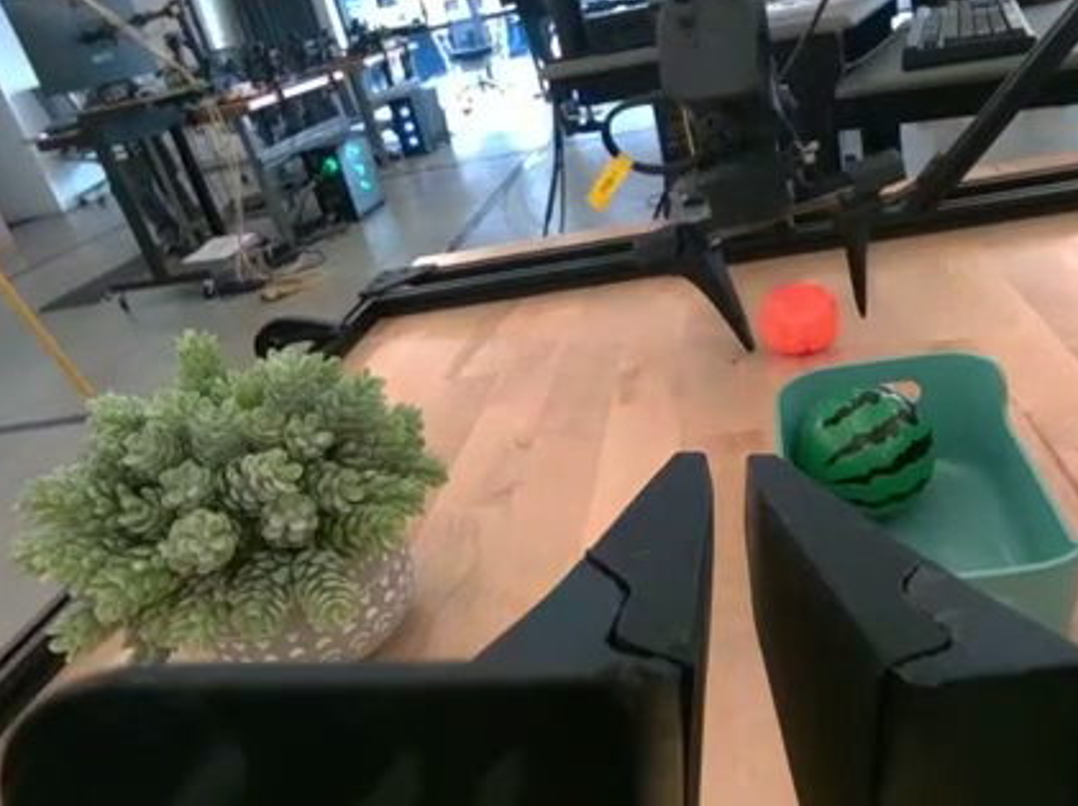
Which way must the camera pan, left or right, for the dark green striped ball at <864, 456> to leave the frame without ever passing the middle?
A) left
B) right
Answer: A)
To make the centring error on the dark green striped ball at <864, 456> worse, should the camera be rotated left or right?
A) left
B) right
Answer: A)
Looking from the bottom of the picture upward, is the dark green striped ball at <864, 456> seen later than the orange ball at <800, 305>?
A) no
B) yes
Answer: A)
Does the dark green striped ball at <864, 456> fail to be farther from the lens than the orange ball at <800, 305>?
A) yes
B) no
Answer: A)
